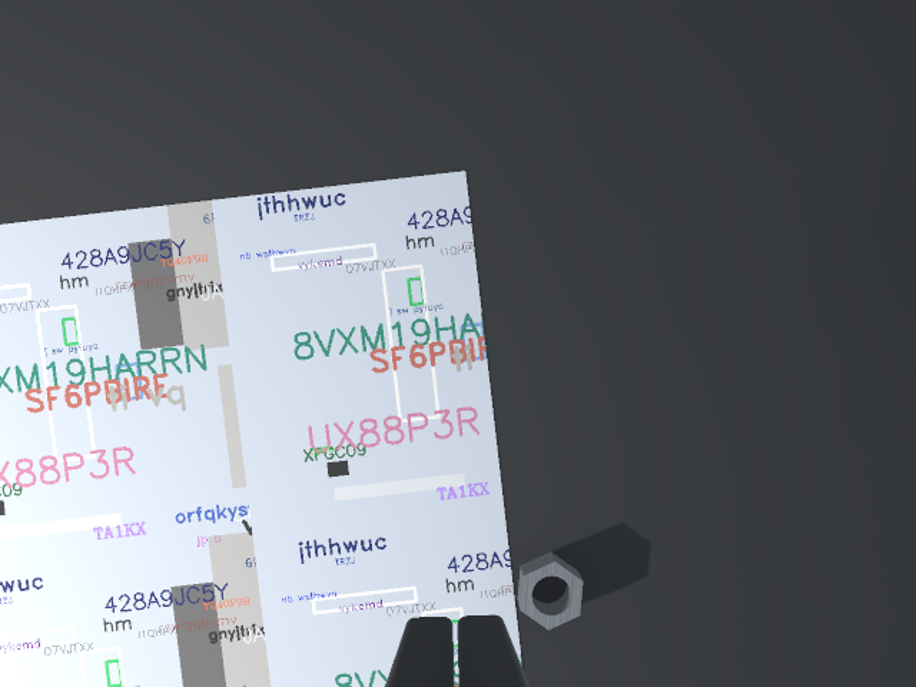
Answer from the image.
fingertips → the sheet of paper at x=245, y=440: 145 mm
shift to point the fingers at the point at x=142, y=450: left: 103 mm, up: 14 mm
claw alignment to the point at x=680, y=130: right: 76 mm, up: 120 mm
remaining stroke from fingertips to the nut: 121 mm
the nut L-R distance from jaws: right: 35 mm
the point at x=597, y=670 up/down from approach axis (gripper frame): down: 60 mm
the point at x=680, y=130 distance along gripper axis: 123 mm
